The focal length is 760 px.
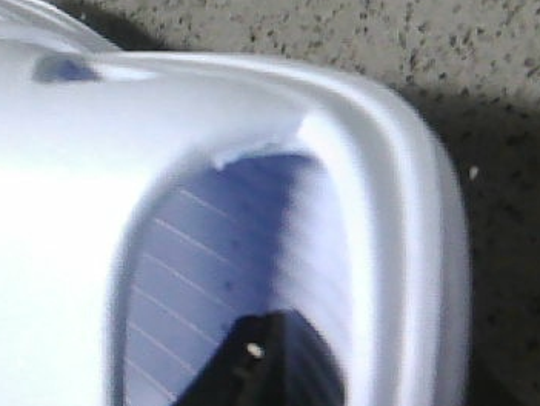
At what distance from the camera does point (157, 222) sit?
0.143m

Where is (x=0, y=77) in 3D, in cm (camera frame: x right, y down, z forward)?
(-5.2, -2.5, 15.1)

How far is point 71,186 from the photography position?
122mm

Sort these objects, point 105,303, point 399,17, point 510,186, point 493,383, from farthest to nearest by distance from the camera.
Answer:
point 399,17 > point 510,186 > point 105,303 > point 493,383

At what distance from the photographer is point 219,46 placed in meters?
0.243

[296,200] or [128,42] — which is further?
[128,42]

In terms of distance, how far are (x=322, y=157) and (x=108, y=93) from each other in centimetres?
4.8

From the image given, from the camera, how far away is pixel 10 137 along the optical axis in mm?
136

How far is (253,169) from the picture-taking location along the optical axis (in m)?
0.125

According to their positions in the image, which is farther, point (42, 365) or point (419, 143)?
point (42, 365)

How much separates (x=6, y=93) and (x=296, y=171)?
0.063 meters

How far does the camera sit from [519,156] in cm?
16.7

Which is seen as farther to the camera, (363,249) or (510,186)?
(510,186)

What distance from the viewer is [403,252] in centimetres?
9.1

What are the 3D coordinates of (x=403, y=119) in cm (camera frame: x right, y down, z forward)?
(1.9, -1.2, 10.5)

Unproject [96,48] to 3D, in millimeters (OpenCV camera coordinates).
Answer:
(-53, -47, 233)

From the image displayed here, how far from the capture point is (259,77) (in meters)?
0.126

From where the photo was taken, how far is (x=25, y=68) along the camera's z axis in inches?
6.00

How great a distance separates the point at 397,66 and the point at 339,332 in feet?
0.355

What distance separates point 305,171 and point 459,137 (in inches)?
3.04

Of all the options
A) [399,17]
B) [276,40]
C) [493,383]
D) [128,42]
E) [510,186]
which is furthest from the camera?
[128,42]

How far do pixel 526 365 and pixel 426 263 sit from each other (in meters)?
0.079

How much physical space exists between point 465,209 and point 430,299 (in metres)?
0.089
